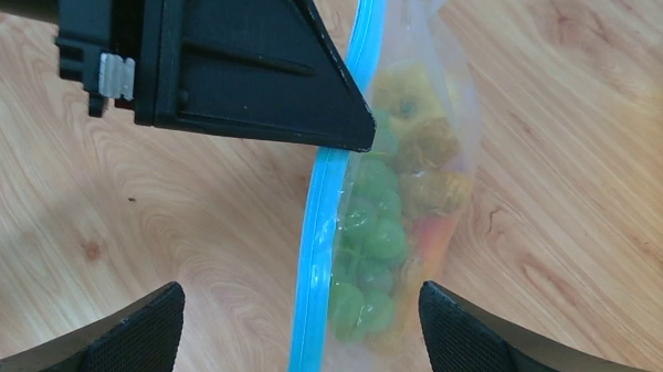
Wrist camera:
**Question:** how far do the fingers have to go forward to get to the light-blue zip strip
Round it. Say it as you would aloud.
**Answer:** Eight centimetres

**Question:** Do we move right or left to line up with the light-blue zip strip?
**Answer:** Right

